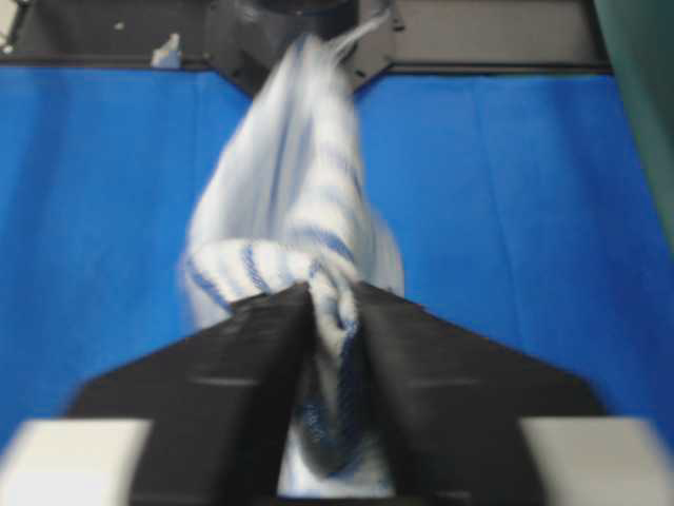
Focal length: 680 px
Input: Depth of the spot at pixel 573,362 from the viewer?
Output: The distance between the lens and the spot at pixel 573,362 is 56.6 cm.
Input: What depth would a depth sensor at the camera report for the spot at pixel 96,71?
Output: The image puts the spot at pixel 96,71 at a depth of 70.6 cm.
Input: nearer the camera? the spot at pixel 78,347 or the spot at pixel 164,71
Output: Of the spot at pixel 78,347 and the spot at pixel 164,71, the one in front from the camera's view is the spot at pixel 78,347.
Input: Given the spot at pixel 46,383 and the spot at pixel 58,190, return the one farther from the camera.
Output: For the spot at pixel 46,383 versus the spot at pixel 58,190, the deeper object is the spot at pixel 58,190.
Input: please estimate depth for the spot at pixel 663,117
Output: From where the picture was taken, the spot at pixel 663,117 is about 65.9 cm away.
